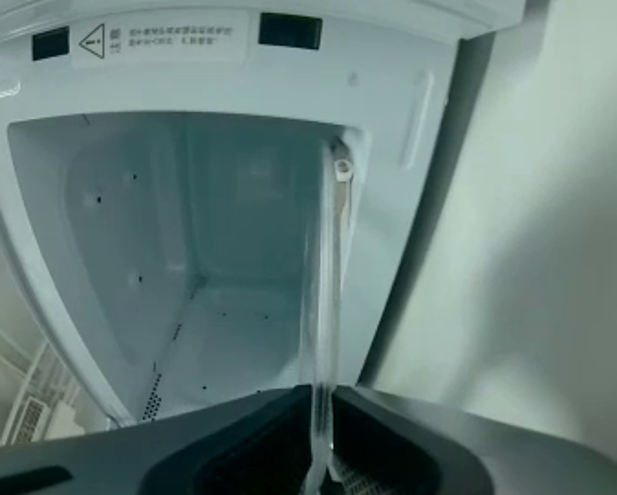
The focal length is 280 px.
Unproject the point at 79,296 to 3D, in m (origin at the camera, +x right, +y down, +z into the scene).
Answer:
(-0.161, 0.033, 0.162)

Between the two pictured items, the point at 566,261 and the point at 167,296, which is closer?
the point at 566,261

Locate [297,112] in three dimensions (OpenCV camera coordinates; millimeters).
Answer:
(-5, -52, 102)

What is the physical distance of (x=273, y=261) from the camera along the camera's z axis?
41.9 centimetres

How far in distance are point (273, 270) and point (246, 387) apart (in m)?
0.18

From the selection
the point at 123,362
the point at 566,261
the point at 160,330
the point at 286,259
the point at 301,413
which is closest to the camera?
the point at 566,261

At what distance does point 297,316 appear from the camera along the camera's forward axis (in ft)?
1.36

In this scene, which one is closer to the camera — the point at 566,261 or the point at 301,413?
the point at 566,261

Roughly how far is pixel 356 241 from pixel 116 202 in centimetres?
23.4

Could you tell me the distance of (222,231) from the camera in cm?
38.3

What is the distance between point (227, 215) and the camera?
37.0 cm

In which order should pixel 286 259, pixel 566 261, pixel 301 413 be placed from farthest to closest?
pixel 286 259
pixel 301 413
pixel 566 261

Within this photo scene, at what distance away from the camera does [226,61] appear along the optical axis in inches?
3.54

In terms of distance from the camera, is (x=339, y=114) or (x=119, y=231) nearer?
(x=339, y=114)

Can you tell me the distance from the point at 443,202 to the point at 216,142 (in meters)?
0.27

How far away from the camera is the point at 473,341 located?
10.9 centimetres

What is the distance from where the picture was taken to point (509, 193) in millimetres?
91

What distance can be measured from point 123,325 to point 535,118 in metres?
0.32

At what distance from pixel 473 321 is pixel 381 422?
67 mm

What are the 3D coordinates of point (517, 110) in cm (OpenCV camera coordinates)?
(7.9, -5.3, 8.3)

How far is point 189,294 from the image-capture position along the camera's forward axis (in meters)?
0.40

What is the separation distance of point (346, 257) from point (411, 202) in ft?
0.14

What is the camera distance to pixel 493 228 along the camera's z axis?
0.10m
